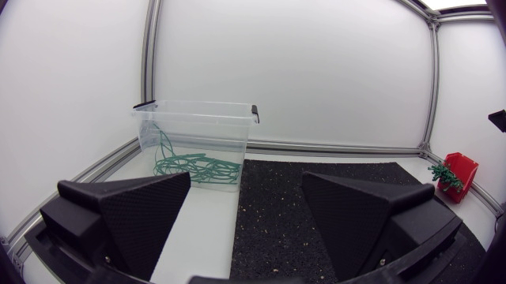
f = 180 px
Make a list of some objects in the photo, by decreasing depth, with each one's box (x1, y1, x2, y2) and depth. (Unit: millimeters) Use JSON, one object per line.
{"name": "green cable", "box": [153, 125, 241, 185], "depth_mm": 362}
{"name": "clear plastic bin", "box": [133, 101, 259, 192], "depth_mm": 342}
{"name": "black speckled rubber mat", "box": [230, 160, 485, 283], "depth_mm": 253}

